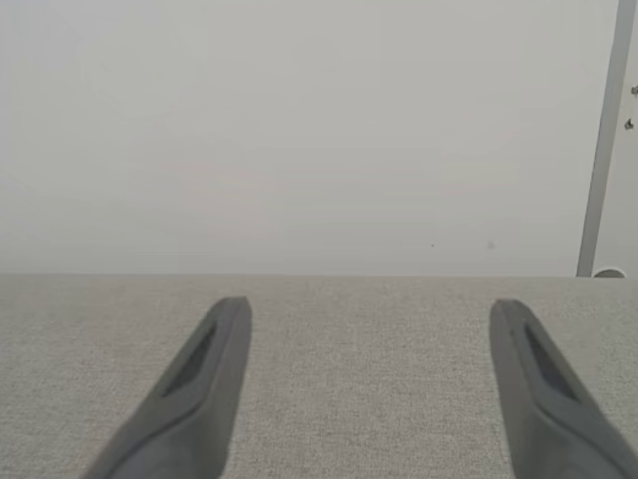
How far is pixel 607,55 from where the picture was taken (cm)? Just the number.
56.5
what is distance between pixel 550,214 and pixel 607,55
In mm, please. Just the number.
173
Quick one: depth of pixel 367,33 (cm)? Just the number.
57.3
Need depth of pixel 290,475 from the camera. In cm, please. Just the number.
29.5
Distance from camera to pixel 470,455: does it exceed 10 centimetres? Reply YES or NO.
YES
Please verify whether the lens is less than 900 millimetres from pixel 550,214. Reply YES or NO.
YES
